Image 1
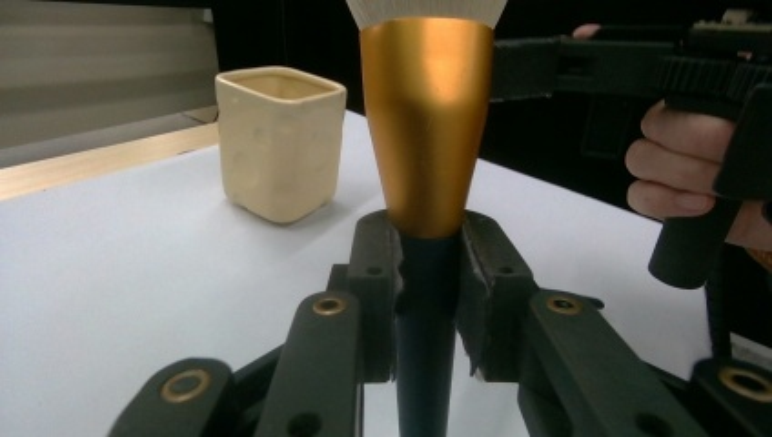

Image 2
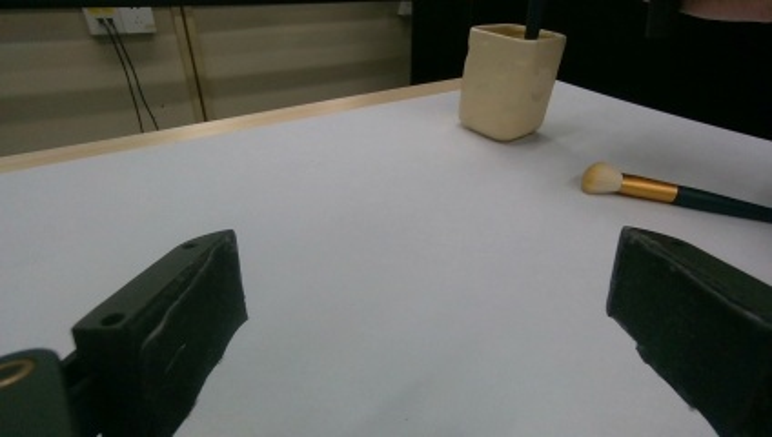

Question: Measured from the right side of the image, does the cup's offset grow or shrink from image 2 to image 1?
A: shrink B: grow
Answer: B

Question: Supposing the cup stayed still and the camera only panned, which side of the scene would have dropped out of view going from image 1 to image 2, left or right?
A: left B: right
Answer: B

